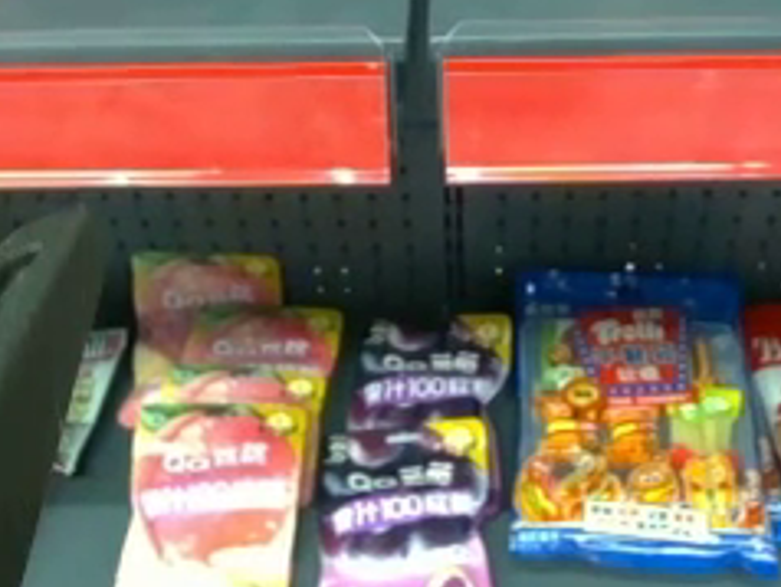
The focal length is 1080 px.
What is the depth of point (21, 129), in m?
0.353
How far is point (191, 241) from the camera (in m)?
0.805
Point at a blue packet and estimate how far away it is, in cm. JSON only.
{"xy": [644, 496], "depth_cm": 65.8}
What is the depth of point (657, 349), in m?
0.738
